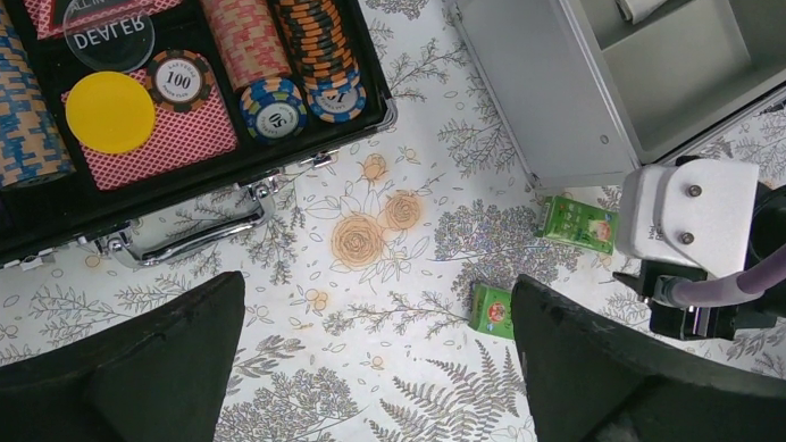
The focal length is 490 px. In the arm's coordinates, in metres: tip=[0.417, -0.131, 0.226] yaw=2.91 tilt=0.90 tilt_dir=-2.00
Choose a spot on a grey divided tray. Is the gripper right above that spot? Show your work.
Grey divided tray: at (647, 97)
Where the gripper would land: (304, 249)
Offset right in the picture ~ 0.226 m
Offset up in the picture ~ 0.107 m
Picture right, in the arm's axes = (cos(yaw), sin(yaw)) = (cos(2.91), sin(2.91)) = (-0.973, 0.230)
Picture up, in the arm's axes = (-sin(yaw), cos(yaw)) = (-0.230, -0.973)
Move = offset right * picture right + offset up * picture up = 0.226 * (-0.973, 0.230) + 0.107 * (-0.230, -0.973) = (-0.245, -0.052) m
New position = tip + move = (0.417, -0.131) + (-0.245, -0.052) = (0.172, -0.183) m
Distance to move = sqrt((-0.245)**2 + (-0.052)**2) = 0.250 m
Lined up (within 0.02 m)? 0.250 >= 0.02, so no
